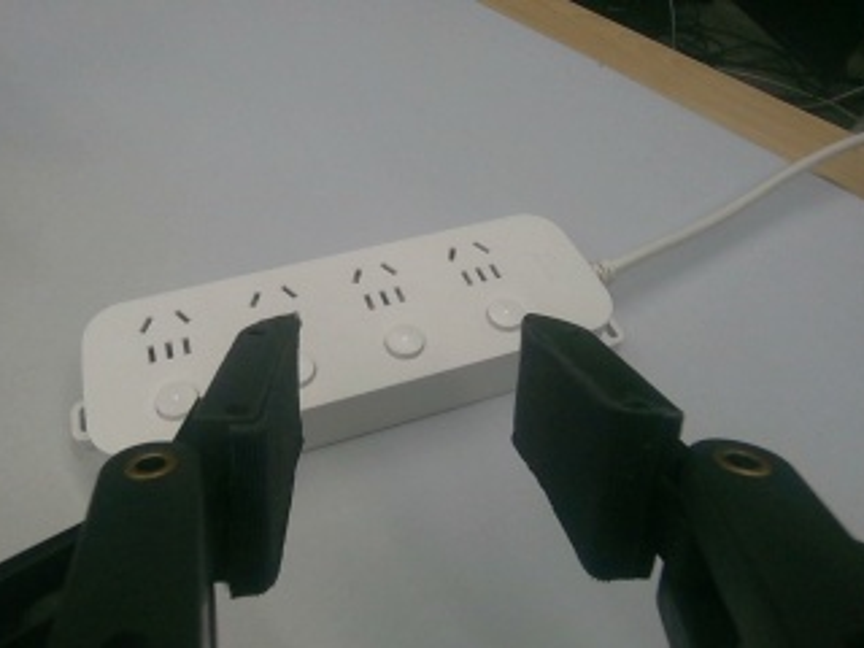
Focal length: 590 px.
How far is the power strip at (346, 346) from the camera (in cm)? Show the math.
True size ≈ 20.4 cm
Endpoints: (77, 406), (604, 289)
Size in pixels = √((604 − 77)² + (406 − 289)²) = 540 px
Distance from the camera = focal length × true size / size in pixels = 590 × 20.4 / 540 = 22.3 cm
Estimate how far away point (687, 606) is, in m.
0.07
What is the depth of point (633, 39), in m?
0.44
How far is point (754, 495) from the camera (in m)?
0.06
